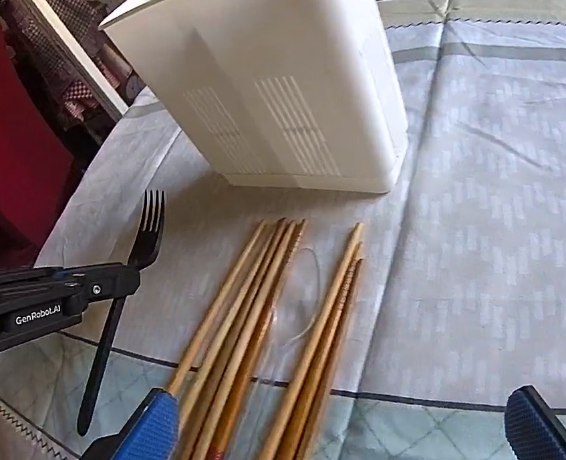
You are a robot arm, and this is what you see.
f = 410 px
Operator: Range to the spot at pixel (309, 390)?
Options: 7 cm | 12 cm | 19 cm | 31 cm
Robot: 19 cm
Operator: Range to the spot at pixel (317, 187)?
Options: 103 cm | 27 cm | 14 cm | 52 cm
Robot: 27 cm
Operator: Range to the spot at pixel (542, 326)?
Options: 9 cm | 16 cm | 31 cm | 58 cm
Robot: 16 cm
Operator: Range to the spot at pixel (166, 405)?
Options: 21 cm | 11 cm | 42 cm | 5 cm
Robot: 11 cm
Operator: Range to the spot at pixel (111, 271)?
Options: 23 cm | 12 cm | 85 cm | 44 cm
Robot: 23 cm
Operator: Range to the spot at pixel (132, 141)?
Options: 22 cm | 44 cm
Robot: 44 cm
Operator: How far are the spot at pixel (132, 141) and the spot at pixel (542, 326) from each other?
Options: 9 cm | 20 cm | 43 cm | 4 cm
Robot: 43 cm
